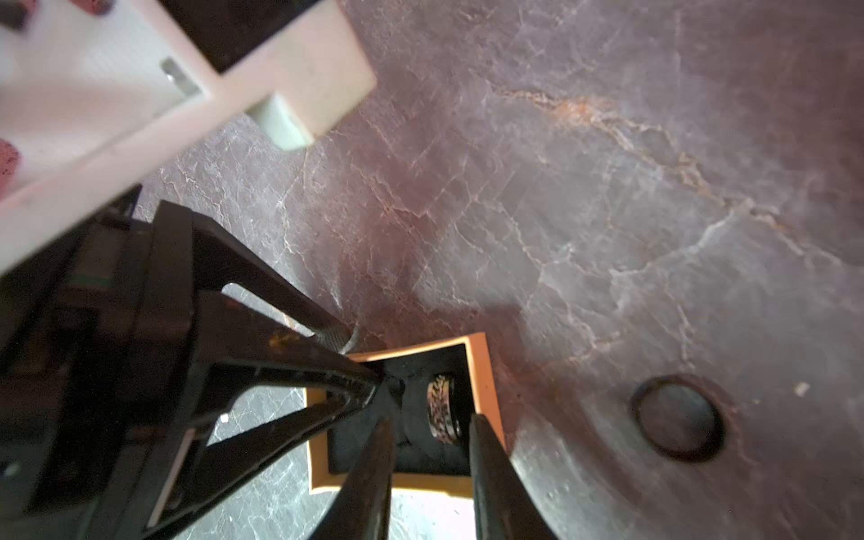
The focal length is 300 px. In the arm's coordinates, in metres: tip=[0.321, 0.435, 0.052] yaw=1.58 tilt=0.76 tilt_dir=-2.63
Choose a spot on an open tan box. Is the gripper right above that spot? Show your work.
Open tan box: at (486, 374)
Where the gripper would land: (441, 426)
Gap right in the image ≈ 0.013 m
Gap up in the image ≈ 0.016 m
Image right, in the arm's axes = (cos(yaw), sin(yaw)) = (cos(1.58), sin(1.58)) = (-0.009, 1.000)
Image up, in the arm's axes = (-sin(yaw), cos(yaw)) = (-1.000, -0.009)
Move = gap right × image right + gap up × image up = 0.013 × (-0.009, 1.000) + 0.016 × (-1.000, -0.009) = (-0.016, 0.013) m
New position = tip + move = (0.321, 0.435) + (-0.016, 0.013) = (0.305, 0.448) m
Length of the move = √((-0.016)² + 0.013²) = 0.021 m
Lined up (within 0.02 m)? 0.021 ≥ 0.02, so no
